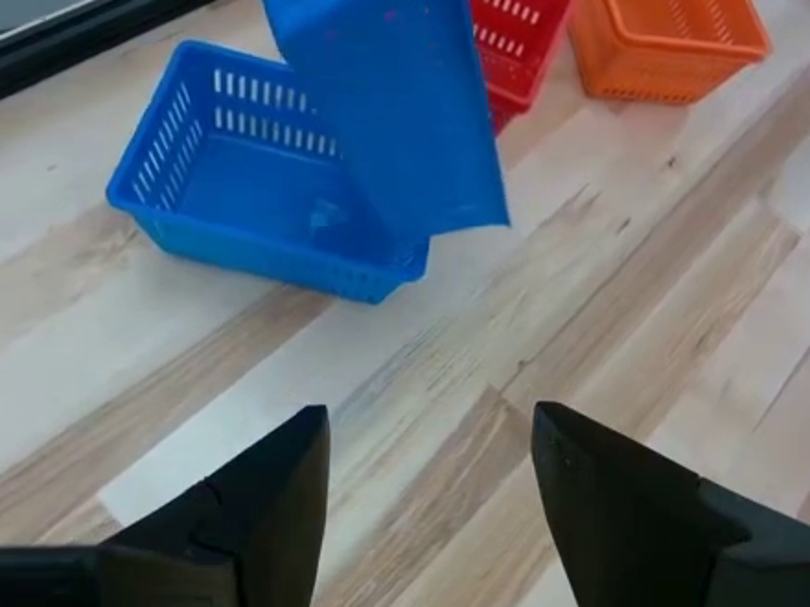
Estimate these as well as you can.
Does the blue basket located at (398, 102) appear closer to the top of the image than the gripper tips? Yes.
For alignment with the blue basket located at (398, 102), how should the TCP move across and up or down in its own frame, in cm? The gripper should go 0.2 cm to the left and 5.9 cm up.
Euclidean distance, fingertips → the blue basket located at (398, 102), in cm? 14.7 cm in a straight line.
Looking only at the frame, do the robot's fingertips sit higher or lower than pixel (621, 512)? In the frame, the robot's fingertips appear higher than pixel (621, 512).
